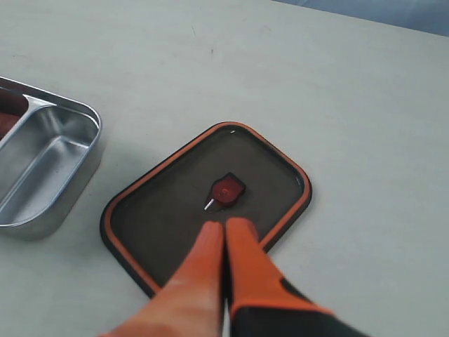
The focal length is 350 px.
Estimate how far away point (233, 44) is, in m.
0.561
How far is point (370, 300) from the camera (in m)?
0.349
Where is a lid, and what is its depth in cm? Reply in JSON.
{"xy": [228, 173], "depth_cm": 40.3}
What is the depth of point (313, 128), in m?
0.474
